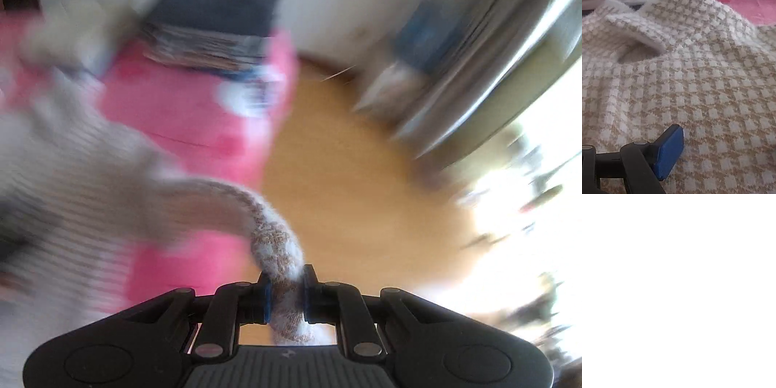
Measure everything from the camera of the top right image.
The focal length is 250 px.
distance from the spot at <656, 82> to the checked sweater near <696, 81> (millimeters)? 32 millimeters
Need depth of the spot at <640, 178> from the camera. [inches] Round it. 3 inches
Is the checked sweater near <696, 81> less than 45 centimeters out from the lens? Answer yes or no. yes
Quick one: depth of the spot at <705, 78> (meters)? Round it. 0.20 meters
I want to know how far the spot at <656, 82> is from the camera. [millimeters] 199 millimeters
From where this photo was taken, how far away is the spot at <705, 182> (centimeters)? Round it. 13 centimeters
